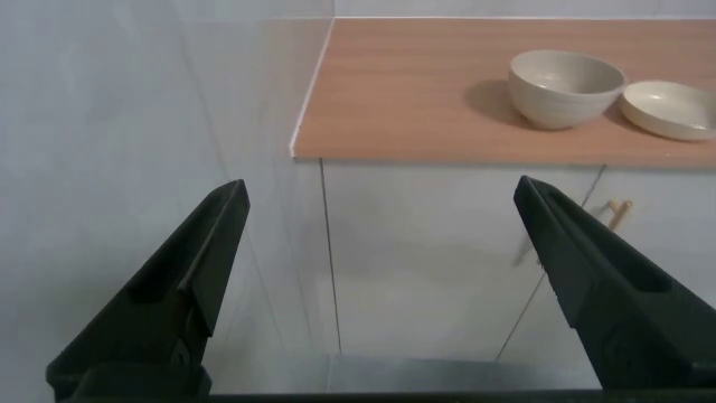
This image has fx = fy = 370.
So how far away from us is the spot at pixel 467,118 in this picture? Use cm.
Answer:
51.5 cm
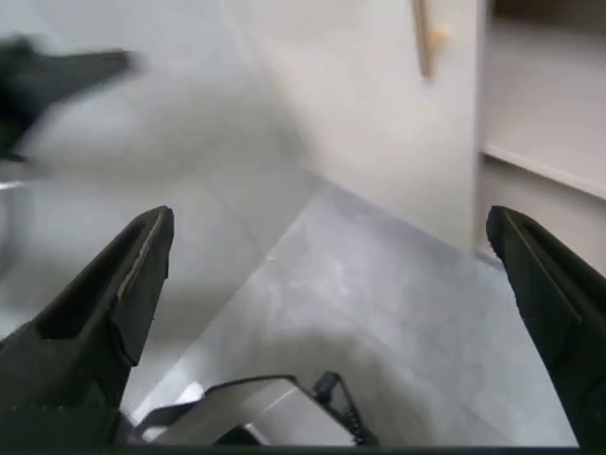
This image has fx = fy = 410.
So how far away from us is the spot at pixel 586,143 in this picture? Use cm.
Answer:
48.7 cm
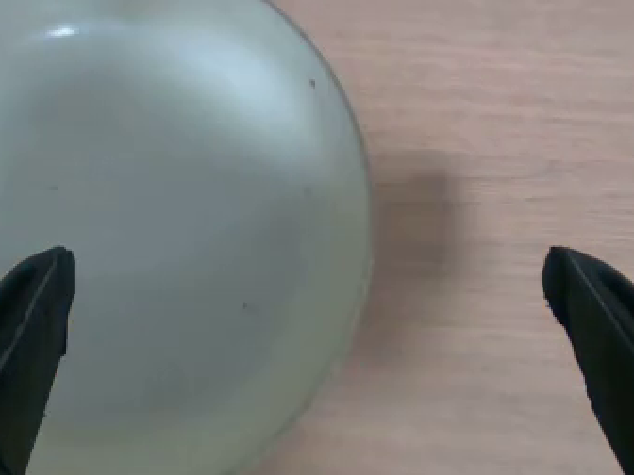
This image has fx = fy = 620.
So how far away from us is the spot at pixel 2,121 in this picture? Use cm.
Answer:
18.8 cm
